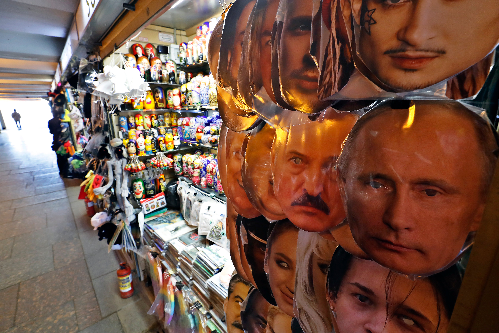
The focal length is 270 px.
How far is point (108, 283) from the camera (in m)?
3.006
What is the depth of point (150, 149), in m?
3.059
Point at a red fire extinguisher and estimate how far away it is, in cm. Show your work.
Position in the image: (125, 280)
Edges: (123, 262), (126, 298)
Size in the image = √((126 - 123)² + (298 - 262)²) = 36 px
Actual size ≈ 36.0 cm
Distance = focal length · actual size / size in the image = 270 · 36.0 / 36 = 270.0 cm
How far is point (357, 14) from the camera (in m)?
0.630
